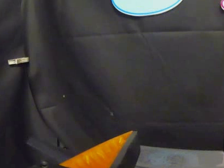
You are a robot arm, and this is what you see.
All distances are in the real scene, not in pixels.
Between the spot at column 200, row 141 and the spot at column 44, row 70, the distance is 25.6 centimetres.
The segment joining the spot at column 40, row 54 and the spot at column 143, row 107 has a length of 18.0 centimetres.
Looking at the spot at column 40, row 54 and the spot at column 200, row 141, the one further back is the spot at column 40, row 54.
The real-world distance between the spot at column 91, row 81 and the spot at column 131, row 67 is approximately 6.5 centimetres.
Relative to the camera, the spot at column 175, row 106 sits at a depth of 20.7 centimetres.
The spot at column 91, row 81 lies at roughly 24.7 centimetres from the camera.
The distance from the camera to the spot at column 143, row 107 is 22.6 centimetres.
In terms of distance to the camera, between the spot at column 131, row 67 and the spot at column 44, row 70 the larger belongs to the spot at column 44, row 70.
